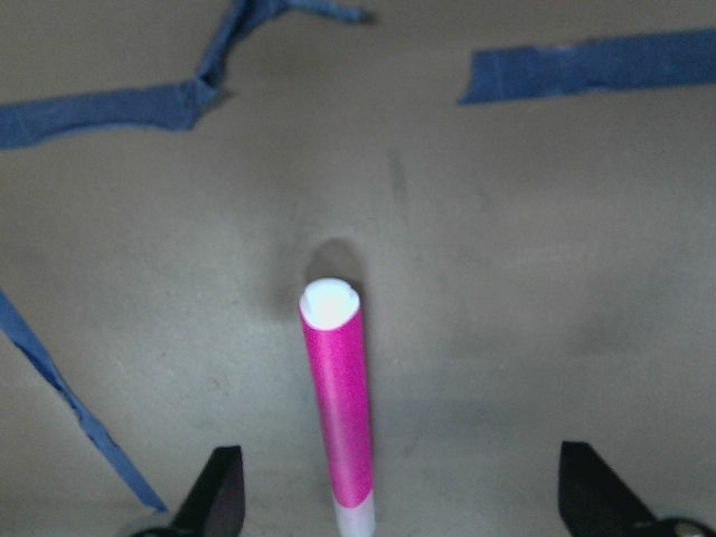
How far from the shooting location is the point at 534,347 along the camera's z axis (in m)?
0.145

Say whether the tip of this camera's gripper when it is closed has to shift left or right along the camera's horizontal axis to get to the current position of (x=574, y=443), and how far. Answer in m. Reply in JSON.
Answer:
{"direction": "right", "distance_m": 0.047}

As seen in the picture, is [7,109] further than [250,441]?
No

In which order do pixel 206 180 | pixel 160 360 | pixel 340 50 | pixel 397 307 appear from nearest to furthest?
pixel 340 50 < pixel 206 180 < pixel 397 307 < pixel 160 360

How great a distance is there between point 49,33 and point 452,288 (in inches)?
4.08

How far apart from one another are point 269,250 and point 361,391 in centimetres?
5.2

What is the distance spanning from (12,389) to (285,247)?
0.122 meters

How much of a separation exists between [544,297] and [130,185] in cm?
10.5

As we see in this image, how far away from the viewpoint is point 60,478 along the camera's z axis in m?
0.216

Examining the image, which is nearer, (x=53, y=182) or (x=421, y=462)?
(x=53, y=182)

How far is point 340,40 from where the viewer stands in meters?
0.096

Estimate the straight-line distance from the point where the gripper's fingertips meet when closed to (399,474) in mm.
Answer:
41

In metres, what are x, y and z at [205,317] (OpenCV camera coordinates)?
(-0.045, 0.015, 0.147)

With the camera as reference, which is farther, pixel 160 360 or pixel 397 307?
pixel 160 360

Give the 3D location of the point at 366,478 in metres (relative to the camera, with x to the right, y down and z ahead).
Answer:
(0.001, 0.074, 0.180)

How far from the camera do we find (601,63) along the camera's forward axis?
9.6 cm

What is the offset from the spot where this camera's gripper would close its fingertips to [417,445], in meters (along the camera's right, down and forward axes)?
(0.008, 0.004, 0.022)

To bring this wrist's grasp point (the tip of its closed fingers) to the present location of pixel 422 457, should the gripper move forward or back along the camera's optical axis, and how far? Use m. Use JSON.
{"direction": "forward", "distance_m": 0.026}

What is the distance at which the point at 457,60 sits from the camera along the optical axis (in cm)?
9.7

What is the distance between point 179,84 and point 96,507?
212 mm

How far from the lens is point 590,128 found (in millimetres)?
104

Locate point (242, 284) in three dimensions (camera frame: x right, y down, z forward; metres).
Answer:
(-0.033, 0.005, 0.138)

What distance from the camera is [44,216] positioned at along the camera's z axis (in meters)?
0.128

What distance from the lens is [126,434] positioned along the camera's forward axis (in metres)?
0.190

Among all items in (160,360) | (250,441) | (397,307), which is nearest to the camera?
(397,307)

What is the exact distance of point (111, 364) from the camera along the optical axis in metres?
0.164

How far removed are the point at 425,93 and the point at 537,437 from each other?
0.125 metres
